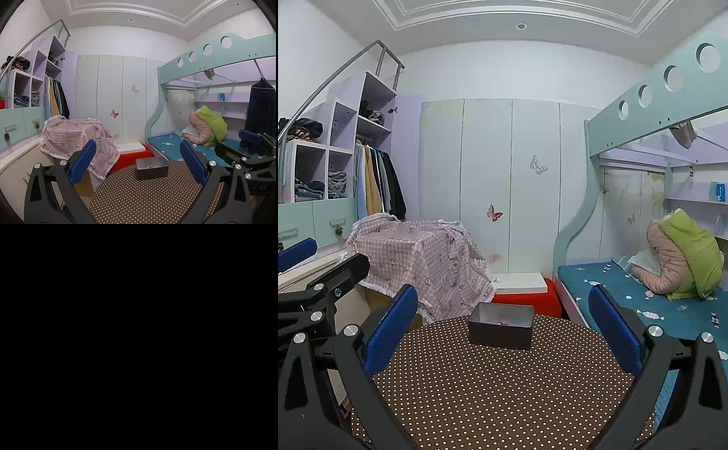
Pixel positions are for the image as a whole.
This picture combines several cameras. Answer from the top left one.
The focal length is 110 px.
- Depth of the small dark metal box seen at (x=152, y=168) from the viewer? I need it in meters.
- Around 0.399 m
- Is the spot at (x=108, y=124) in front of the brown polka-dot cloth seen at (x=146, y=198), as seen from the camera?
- Nope
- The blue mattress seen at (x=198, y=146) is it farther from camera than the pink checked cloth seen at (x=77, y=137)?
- Yep
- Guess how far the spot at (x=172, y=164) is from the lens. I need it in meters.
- Around 0.520 m
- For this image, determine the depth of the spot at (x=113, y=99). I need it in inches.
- Around 62.7 in
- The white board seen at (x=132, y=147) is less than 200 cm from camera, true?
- Yep
